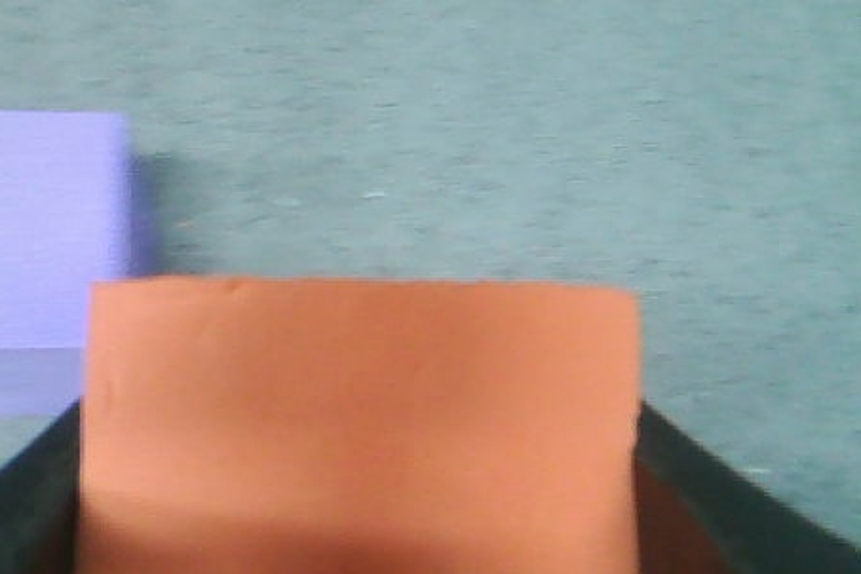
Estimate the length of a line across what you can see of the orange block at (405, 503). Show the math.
Actual size ≈ 5.5 cm
Opposite edges: (80, 503), (633, 503)
Apparent size = 633 - 80 = 553 px
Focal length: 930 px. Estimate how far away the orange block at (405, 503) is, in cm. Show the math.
Distance = focal length · actual size / apparent size = 930 · 5.5 / 553 = 9.2 cm
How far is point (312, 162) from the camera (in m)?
0.297
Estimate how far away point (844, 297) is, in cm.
29.5
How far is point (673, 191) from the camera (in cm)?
30.6
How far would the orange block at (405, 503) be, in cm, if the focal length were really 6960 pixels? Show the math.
Distance = focal length · actual size / apparent size = 6960 · 5.5 / 553 = 69.2 cm
